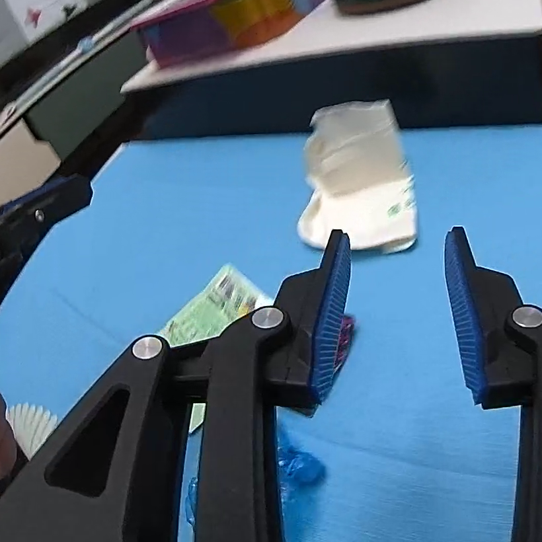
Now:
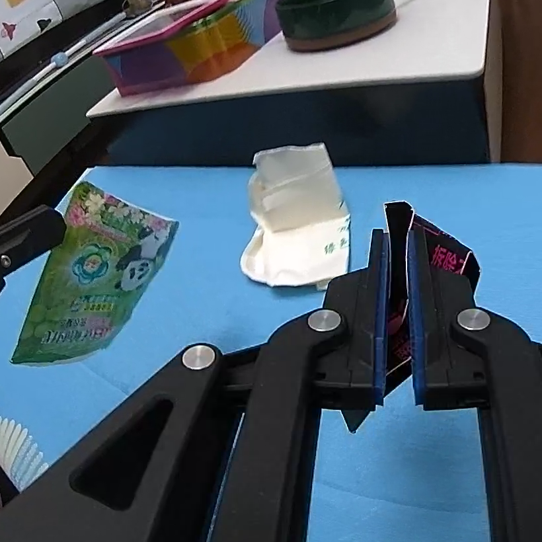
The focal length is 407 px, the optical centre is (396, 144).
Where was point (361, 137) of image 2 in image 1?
[416, 101]
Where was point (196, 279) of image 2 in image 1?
[247, 248]
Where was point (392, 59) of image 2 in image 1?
[448, 19]
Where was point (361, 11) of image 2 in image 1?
out of view
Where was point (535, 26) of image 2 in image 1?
out of view
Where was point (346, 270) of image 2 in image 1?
[413, 231]
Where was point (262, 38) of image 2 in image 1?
[308, 5]
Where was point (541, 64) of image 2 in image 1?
out of view
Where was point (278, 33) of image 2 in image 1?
out of view
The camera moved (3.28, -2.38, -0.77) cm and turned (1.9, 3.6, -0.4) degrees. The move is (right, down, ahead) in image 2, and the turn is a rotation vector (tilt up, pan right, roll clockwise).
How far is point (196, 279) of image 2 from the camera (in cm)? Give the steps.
Match in image 1: (247, 248)
Lens distortion: too large to triangulate
Estimated depth ≈ 33.2 cm
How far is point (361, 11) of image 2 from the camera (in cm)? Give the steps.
Match in image 1: out of view, so can't triangulate
Estimated depth ≈ 42.6 cm
